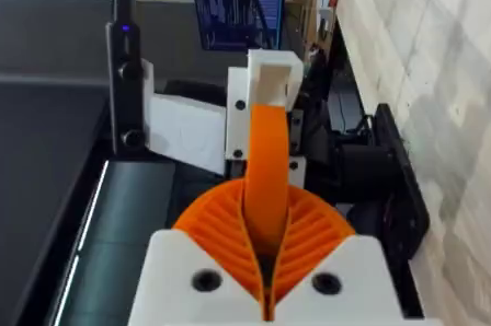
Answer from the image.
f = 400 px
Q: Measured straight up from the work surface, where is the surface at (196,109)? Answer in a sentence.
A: Relative to the work surface, the height of the surface at (196,109) is 22.5 cm.
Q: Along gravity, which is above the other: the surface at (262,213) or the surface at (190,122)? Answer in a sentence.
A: Of the surface at (262,213) and the surface at (190,122), the surface at (190,122) is higher.
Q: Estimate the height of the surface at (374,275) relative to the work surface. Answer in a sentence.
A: The surface at (374,275) is 14.6 cm above the work surface.
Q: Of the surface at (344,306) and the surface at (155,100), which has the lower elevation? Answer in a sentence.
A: Of the surface at (344,306) and the surface at (155,100), the surface at (344,306) is lower.
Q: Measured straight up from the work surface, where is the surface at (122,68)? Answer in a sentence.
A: Measured up from the work surface, the surface at (122,68) is at 29.3 cm.
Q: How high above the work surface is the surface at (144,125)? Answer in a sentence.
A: Measured up from the work surface, the surface at (144,125) is at 27.8 cm.
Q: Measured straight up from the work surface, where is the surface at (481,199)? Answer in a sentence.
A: Measured up from the work surface, the surface at (481,199) is at 0.0 cm.
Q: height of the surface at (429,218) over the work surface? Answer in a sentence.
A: The surface at (429,218) is 0.0 cm above the work surface.
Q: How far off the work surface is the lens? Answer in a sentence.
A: The camera is 17.5 cm above the work surface.
